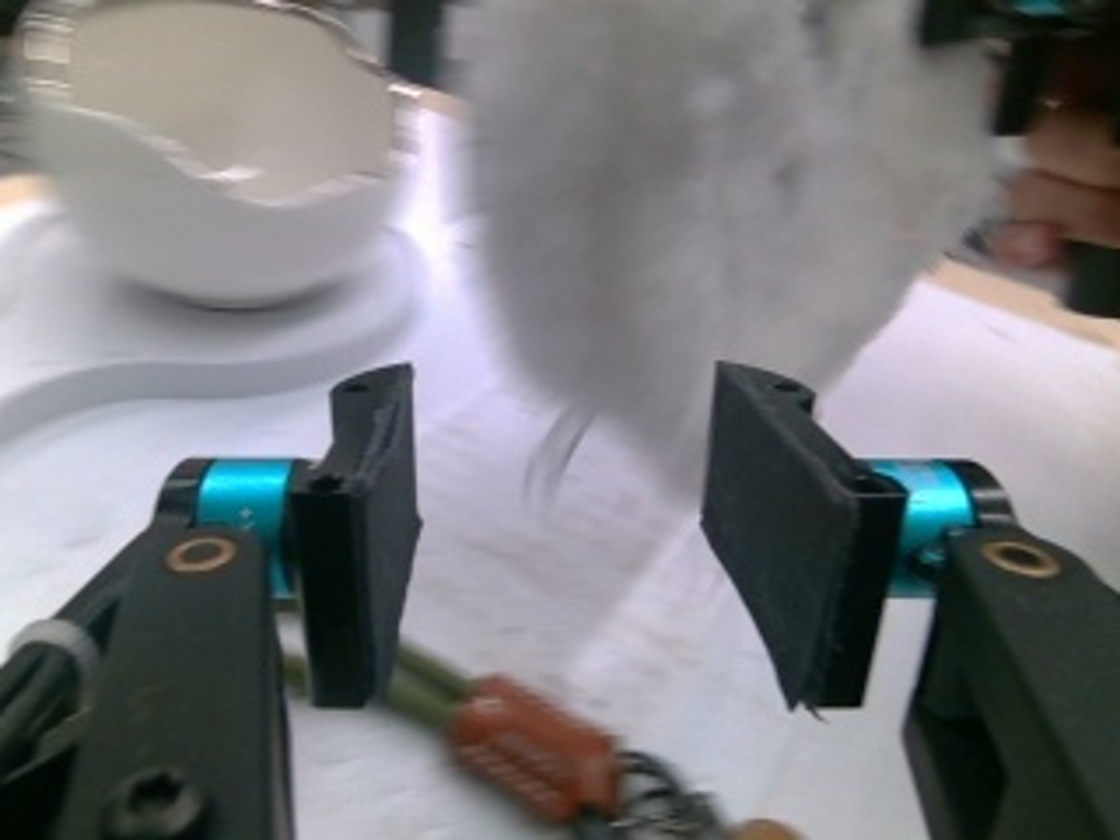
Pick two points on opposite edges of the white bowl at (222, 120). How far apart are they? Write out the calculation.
Actual size ≈ 12.4 cm
Edge pixels: (36, 154), (411, 154)
Size in pixels = 411 - 36 = 375 px
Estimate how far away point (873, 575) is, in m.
0.076
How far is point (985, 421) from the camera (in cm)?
33.7
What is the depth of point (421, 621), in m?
0.208
